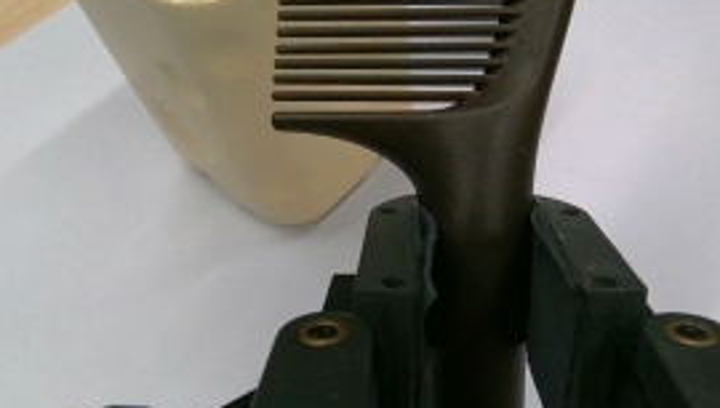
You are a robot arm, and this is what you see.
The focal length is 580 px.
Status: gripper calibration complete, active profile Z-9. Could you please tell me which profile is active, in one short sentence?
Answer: The active profile is Z-9.
Which of point x=78, y=25 and point x=689, y=164 is at the front, depth-wise?
Answer: point x=689, y=164
Out of the point @ x=204, y=73 and the comb handle @ x=476, y=273, which is closer in?
Answer: the comb handle
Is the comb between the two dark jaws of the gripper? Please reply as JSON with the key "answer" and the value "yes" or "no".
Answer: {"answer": "yes"}
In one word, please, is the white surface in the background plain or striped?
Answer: Plain
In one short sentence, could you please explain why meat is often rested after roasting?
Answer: Resting helps the meat keep more of its juices when it is carved.
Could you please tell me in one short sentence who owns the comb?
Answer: I'm sorry, but I can't tell from the photo who owns the comb.
